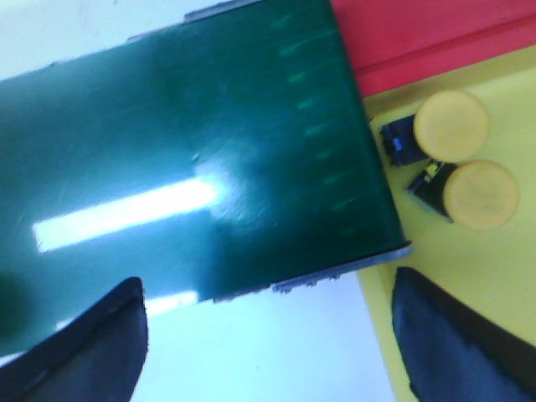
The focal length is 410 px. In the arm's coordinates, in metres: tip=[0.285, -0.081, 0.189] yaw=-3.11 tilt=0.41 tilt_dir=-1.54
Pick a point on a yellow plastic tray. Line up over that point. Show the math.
Yellow plastic tray: at (487, 268)
Where the gripper would land: (274, 260)
Gap right in the image ~ 0.147 m
Gap up in the image ~ -0.017 m
Image right, in the arm's axes = (cos(yaw), sin(yaw)) = (cos(-3.11), sin(-3.11)) = (-1.000, -0.032)
Image up, in the arm's axes = (-sin(yaw), cos(yaw)) = (0.032, -1.000)
Move = gap right * image right + gap up * image up = 0.147 * (-1.000, -0.032) + (-0.017) * (0.032, -1.000) = (-0.148, 0.012) m
Goal = tip + move = (0.285, -0.081) + (-0.148, 0.012) = (0.137, -0.069) m
Distance to move = sqrt((-0.148)**2 + 0.012**2) = 0.148 m
Lined up to begin with (within 0.02 m)? 0.148 >= 0.02, so no
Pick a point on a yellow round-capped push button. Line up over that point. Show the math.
Yellow round-capped push button: at (450, 127)
Where the gripper would land: (274, 260)
Gap right in the image ~ 0.092 m
Gap up in the image ~ 0.067 m
Image right, in the arm's axes = (cos(yaw), sin(yaw)) = (cos(-3.11), sin(-3.11)) = (-1.000, -0.032)
Image up, in the arm's axes = (-sin(yaw), cos(yaw)) = (0.032, -1.000)
Move = gap right * image right + gap up * image up = 0.092 * (-1.000, -0.032) + 0.067 * (0.032, -1.000) = (-0.090, -0.070) m
Goal = tip + move = (0.285, -0.081) + (-0.090, -0.070) = (0.195, -0.151) m
Distance to move = sqrt((-0.090)**2 + (-0.070)**2) = 0.114 m
Lined up to begin with (within 0.02 m)? 0.114 >= 0.02, so no
